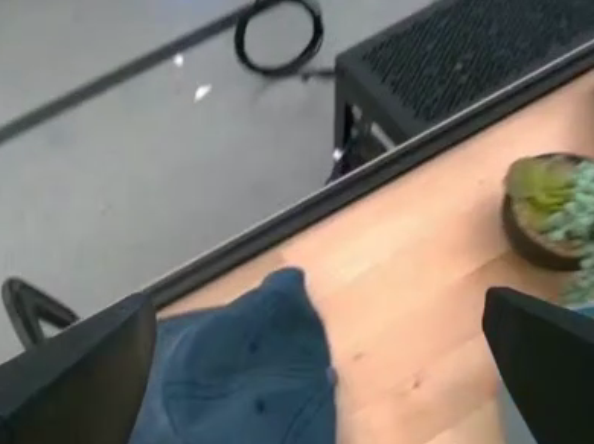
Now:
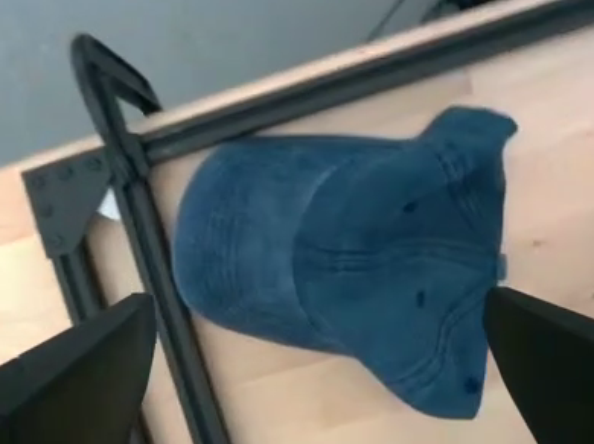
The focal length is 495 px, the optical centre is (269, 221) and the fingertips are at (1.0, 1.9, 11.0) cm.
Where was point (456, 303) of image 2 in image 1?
[300, 409]
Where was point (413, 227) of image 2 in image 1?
[260, 362]
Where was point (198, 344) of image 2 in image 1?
out of view
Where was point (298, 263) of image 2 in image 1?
[166, 402]
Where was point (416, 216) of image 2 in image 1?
[261, 354]
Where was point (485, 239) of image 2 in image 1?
[318, 360]
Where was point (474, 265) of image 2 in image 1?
[309, 377]
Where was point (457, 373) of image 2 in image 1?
out of view
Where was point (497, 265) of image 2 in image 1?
[328, 376]
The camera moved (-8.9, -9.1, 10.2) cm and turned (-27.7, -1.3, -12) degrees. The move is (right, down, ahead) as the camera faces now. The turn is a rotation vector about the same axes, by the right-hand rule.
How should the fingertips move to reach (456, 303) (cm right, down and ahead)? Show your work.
In image 1: (300, 409)
Lens distortion: small
Without the rotation = (300, 409) rotated by (27.7, 1.3, 12) degrees = (296, 166)
Parallax in x = 296 - 456 = -160 px
Pixels from centre = 296 - 269 = 27 px
Depth = (focal length × move right - pixels from centre × move ahead) / parallax = (495 × (-8.9) - 27 × 10.2) / (-160) = (-4405.5 - 275.4) / (-160) = -4680.9 / (-160) = 29.3 cm
Right of the camera = (x - centre x) × depth / focal length = (456 - 269) × 29.3 / 495 = 11.1 cm
Down from the camera = (y - centre y) × depth / focal length = (303 - 221) × 29.3 / 495 = 4.9 cm
Offset = (right, down, depth) - fingertips = (11.1, 4.9, 29.3) - (1.0, 1.9, 11.0) = (10.1, 3.0, 18.3) cm
If I closed now, would that point be between the fingertips? no
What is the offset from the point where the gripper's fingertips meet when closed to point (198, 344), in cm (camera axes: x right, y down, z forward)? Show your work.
In image 1: out of view, so can't triangulate
Depth by eye ≈ 34.4 cm
Right of the camera = (x - centre x) × depth / focal length = (198 - 269) × 34.4 / 495 = -4.9 cm
Down from the camera = (y - centre y) × depth / focal length = (344 - 221) × 34.4 / 495 = 8.5 cm
Offset = (right, down, depth) - fingertips = (-4.9, 8.5, 34.4) - (1.0, 1.9, 11.0) = (-5.9, 6.6, 23.4) cm
If I closed now, would that point be between the fingertips? no
